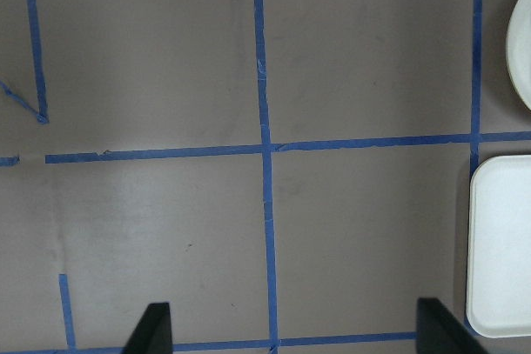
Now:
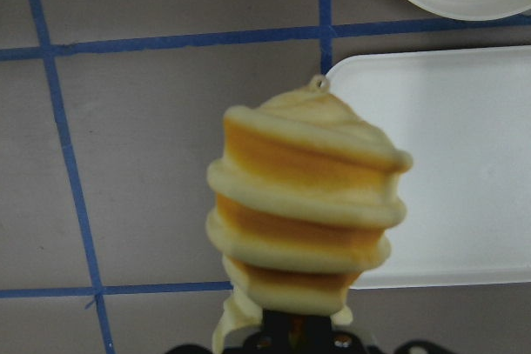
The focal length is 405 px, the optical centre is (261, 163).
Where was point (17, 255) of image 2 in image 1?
[210, 311]
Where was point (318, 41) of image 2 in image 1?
[469, 144]
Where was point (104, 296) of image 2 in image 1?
[279, 347]
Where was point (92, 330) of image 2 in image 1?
out of view
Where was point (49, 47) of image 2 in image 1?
[268, 145]
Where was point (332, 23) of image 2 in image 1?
[480, 132]
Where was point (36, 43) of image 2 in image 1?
[259, 142]
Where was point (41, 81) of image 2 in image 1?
[257, 170]
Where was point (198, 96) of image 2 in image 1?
[377, 183]
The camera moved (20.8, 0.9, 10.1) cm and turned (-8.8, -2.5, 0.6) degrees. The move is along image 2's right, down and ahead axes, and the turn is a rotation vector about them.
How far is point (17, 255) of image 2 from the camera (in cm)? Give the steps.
Same point in image 1: (210, 311)
Lens distortion: small
Without the rotation = (210, 311) rotated by (8.8, 2.5, -0.6) degrees = (231, 244)
Shift in x = 231 - 17 = 214 px
Pixels from centre = 231 - 261 = -30 px
Depth = (focal length * move right - pixels from centre * move ahead) / shift = (405 * 20.8 - (-30) * 10.1) / 214 = (8424 - (-303)) / 214 = 8727 / 214 = 40.8 cm
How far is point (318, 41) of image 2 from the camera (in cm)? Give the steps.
Same point in image 1: (469, 144)
Lens distortion: small
Without the rotation = (469, 144) rotated by (8.8, 2.5, -0.6) degrees = (496, 77)
Shift in x = 496 - 318 = 178 px
Pixels from centre = 496 - 261 = 235 px
Depth = (focal length * move right - pixels from centre * move ahead) / shift = (405 * 20.8 - 235 * 10.1) / 178 = (8424 - 2373.5) / 178 = 6050.5 / 178 = 34.0 cm
